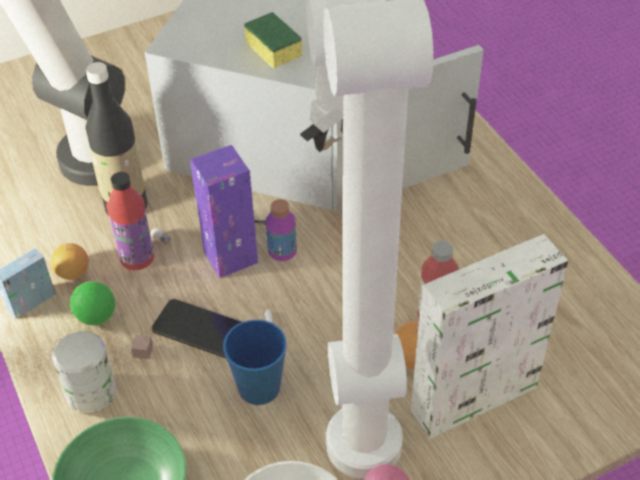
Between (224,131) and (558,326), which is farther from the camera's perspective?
(224,131)

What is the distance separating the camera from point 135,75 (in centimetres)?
206.1

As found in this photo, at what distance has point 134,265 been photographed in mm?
1711

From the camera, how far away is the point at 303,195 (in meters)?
1.804

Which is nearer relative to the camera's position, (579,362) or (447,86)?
(579,362)

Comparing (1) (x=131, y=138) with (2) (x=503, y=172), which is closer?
(1) (x=131, y=138)

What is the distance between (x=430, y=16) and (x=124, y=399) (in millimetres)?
2348

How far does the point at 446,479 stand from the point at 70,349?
1.843 ft

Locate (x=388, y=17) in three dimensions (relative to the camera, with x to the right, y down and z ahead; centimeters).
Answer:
(6.2, -20.0, 93.6)

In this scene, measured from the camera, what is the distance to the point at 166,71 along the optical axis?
1.698 m

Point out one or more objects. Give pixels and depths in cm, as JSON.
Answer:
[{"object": "phone", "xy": [194, 326], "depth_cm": 163.0}, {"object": "can", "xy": [84, 371], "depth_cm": 145.7}]

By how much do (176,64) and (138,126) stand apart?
12.17 inches

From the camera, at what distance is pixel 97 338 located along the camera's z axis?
149.0 centimetres

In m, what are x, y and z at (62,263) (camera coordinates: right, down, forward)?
(-0.413, 0.038, 1.669)

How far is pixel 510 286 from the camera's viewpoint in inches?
51.66

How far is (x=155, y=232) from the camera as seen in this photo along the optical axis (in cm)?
175.0

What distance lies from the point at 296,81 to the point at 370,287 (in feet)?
1.817

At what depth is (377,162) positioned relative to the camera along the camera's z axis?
1.037 meters
